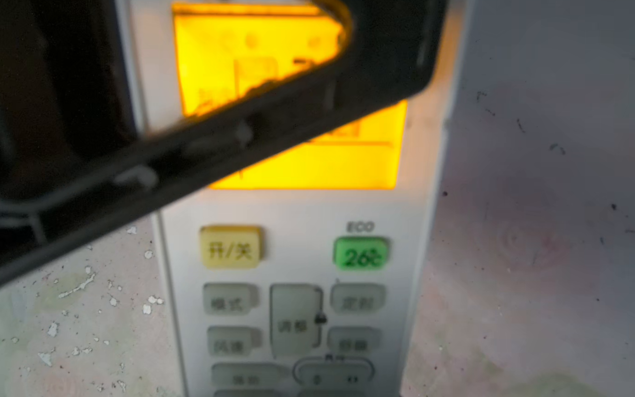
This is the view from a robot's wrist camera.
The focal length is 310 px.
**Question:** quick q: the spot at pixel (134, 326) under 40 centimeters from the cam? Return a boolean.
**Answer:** true

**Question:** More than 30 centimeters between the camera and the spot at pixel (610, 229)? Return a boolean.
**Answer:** false

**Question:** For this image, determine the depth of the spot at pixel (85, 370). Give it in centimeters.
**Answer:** It's roughly 22.7 centimeters from the lens.

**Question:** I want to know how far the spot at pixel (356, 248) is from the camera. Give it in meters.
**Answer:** The spot at pixel (356, 248) sits about 0.061 meters away.

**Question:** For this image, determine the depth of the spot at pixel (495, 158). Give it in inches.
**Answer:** Its depth is about 8.6 inches.

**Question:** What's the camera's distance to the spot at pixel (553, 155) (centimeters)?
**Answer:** 21.7 centimeters.

